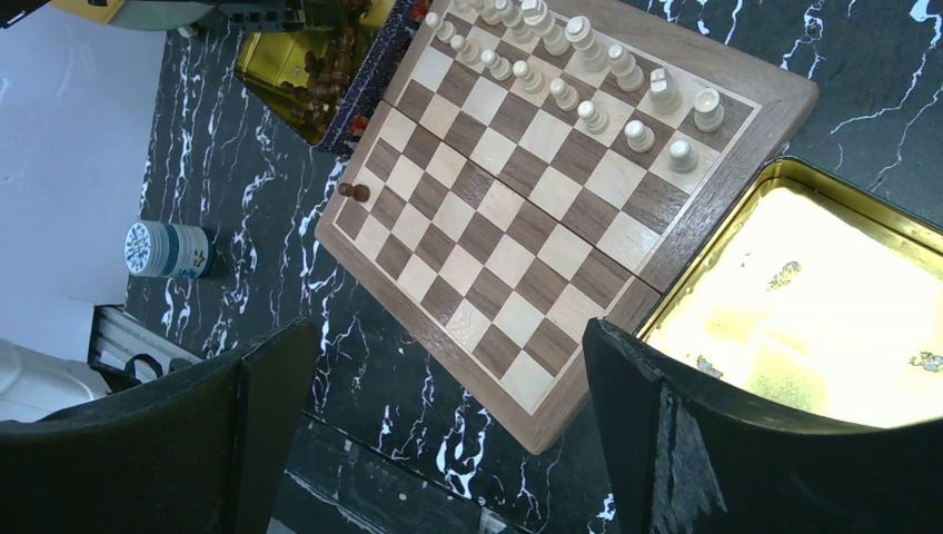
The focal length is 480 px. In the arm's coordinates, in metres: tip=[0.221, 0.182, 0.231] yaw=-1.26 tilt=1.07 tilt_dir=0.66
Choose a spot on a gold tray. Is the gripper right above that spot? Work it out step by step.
Gold tray: pixel (800, 310)
Going straight down, the gripper lands at: (626, 321)
Offset right in the picture ≈ 0.101 m
Offset up in the picture ≈ 0.005 m
Picture right, in the arm's axes = (cos(yaw), sin(yaw)) = (cos(-1.26), sin(-1.26)) = (0.306, -0.952)
Picture up, in the arm's axes = (-sin(yaw), cos(yaw)) = (0.952, 0.306)
Move = offset right * picture right + offset up * picture up = 0.101 * (0.306, -0.952) + 0.005 * (0.952, 0.306) = (0.036, -0.095) m
New position = tip + move = (0.221, 0.182) + (0.036, -0.095) = (0.257, 0.087) m
Length of the move = sqrt(0.036^2 + (-0.095)^2) = 0.102 m
Lined up (within 0.02 m)? 0.102 >= 0.02, so no
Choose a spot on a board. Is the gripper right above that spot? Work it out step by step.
Board: pixel (525, 230)
Going straight down, the gripper lands at: (626, 321)
Offset right in the picture ≈ -0.061 m
Offset up in the picture ≈ 0.065 m
Picture right, in the arm's axes = (cos(yaw), sin(yaw)) = (cos(-1.26), sin(-1.26)) = (0.306, -0.952)
Picture up, in the arm's axes = (-sin(yaw), cos(yaw)) = (0.952, 0.306)
Move = offset right * picture right + offset up * picture up = -0.061 * (0.306, -0.952) + 0.065 * (0.952, 0.306) = (0.043, 0.078) m
New position = tip + move = (0.221, 0.182) + (0.043, 0.078) = (0.264, 0.260) m
Length of the move = sqrt(0.043^2 + 0.078^2) = 0.089 m
Lined up (within 0.02 m)? 0.089 >= 0.02, so no
